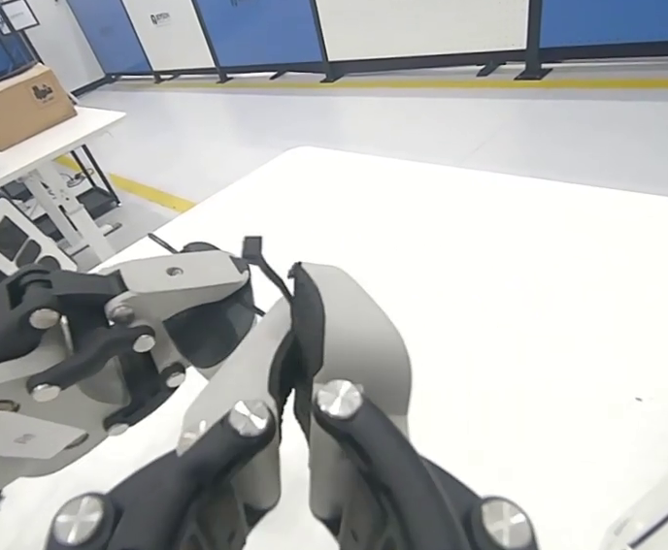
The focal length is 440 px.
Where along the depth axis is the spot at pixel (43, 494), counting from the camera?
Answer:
Approx. 31.3 centimeters
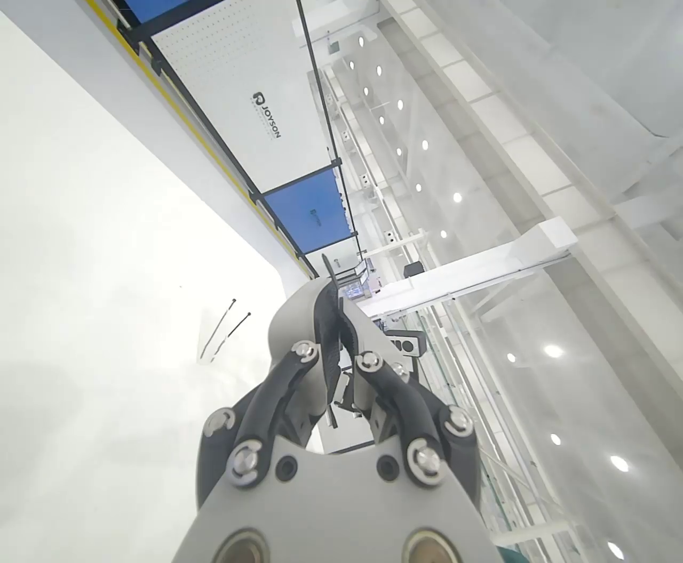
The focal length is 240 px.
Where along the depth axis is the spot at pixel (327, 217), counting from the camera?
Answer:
Approx. 242.5 centimeters
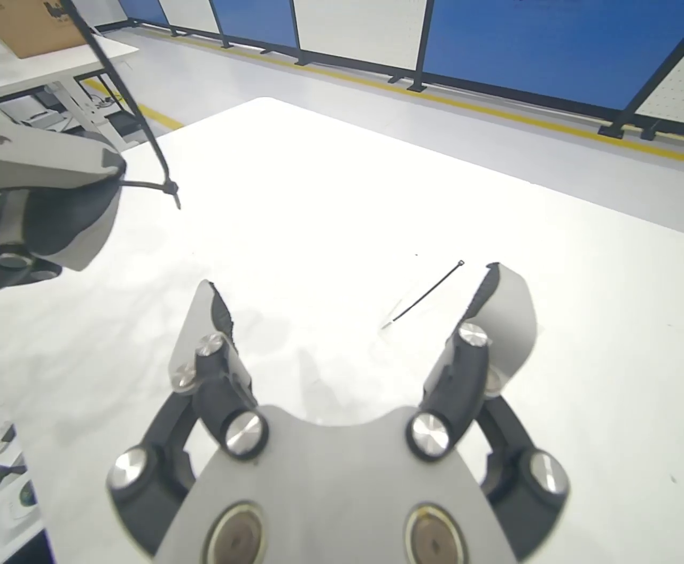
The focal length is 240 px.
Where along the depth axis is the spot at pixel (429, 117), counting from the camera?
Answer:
Approx. 169.6 centimeters
